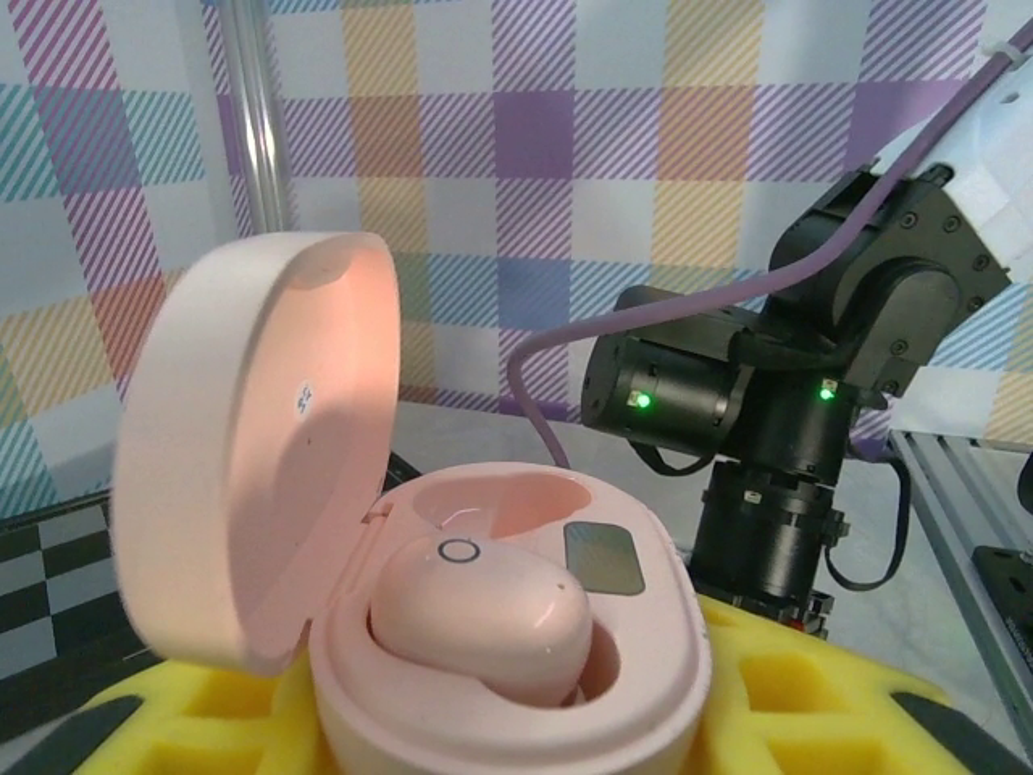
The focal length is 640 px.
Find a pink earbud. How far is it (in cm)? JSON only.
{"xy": [489, 612], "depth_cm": 5.9}
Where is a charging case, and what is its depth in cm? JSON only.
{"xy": [284, 564], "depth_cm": 7.3}
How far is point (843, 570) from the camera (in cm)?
46.2
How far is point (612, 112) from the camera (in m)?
0.648
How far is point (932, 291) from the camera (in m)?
0.239
